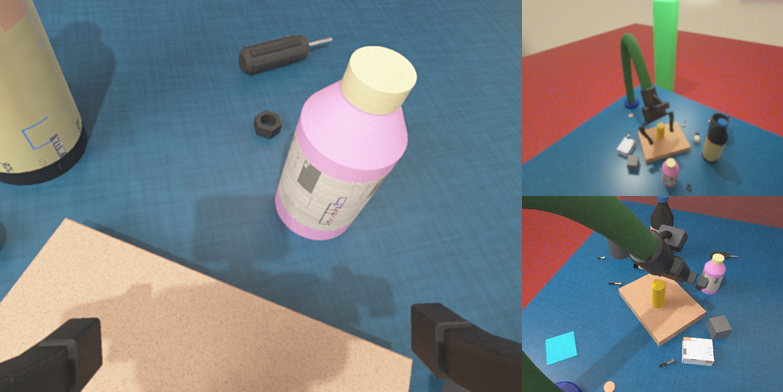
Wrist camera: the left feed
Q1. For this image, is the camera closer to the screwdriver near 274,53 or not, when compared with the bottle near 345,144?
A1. nope

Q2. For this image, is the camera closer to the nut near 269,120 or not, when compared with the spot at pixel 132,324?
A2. nope

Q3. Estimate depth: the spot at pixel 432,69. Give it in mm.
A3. It's about 362 millimeters away.

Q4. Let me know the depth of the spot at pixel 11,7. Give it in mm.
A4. That's 164 millimeters.

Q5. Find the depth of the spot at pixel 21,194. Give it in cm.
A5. The depth is 23.8 centimeters.

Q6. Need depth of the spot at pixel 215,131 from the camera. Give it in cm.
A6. Looks like 28.5 centimeters.

